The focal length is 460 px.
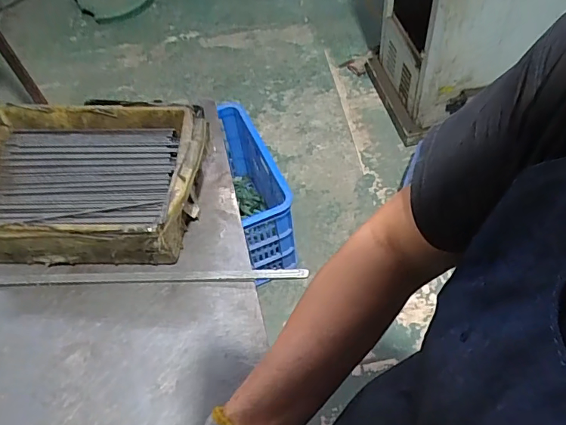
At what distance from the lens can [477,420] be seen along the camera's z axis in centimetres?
24.1

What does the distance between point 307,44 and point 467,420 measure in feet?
5.896

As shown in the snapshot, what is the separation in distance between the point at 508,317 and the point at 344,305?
0.136 m

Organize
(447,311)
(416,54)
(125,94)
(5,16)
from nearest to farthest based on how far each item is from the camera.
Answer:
1. (447,311)
2. (416,54)
3. (125,94)
4. (5,16)

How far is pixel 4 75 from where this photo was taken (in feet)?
6.457

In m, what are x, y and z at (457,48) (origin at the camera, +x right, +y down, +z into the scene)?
(0.502, -0.468, 1.285)

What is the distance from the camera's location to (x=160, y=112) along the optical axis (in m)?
0.544

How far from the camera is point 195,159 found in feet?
1.614

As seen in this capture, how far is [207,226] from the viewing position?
0.532 metres

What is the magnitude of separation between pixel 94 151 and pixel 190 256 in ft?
0.551

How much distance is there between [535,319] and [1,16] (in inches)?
97.93

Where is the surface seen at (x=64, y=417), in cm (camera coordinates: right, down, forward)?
(-19.3, 18.3, 42.2)

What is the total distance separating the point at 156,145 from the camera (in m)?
0.545

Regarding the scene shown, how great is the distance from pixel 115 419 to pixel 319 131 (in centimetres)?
129.2

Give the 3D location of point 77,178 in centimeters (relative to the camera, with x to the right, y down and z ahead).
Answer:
(-22.8, -3.8, 53.9)

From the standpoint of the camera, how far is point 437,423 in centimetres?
27.0

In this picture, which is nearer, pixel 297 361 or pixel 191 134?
pixel 297 361

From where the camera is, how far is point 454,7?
47.12 inches

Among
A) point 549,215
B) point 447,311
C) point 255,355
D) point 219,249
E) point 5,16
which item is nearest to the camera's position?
point 549,215

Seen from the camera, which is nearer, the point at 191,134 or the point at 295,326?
the point at 295,326

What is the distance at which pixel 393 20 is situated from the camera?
1.549m

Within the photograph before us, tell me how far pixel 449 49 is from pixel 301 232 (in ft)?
2.208
